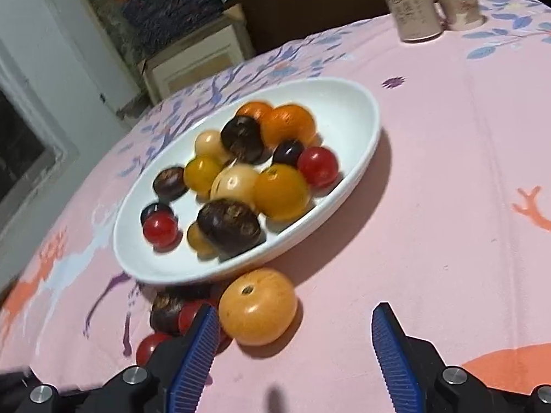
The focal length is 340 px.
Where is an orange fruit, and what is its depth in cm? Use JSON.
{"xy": [258, 307], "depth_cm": 16.6}
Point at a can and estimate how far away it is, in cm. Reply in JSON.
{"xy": [410, 9], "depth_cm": 35.6}
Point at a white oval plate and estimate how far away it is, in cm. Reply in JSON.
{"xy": [350, 110], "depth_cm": 28.0}
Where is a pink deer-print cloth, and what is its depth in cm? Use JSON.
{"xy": [541, 159], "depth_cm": 17.4}
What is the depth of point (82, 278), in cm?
32.4
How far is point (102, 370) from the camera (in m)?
0.216
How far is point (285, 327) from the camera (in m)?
0.171
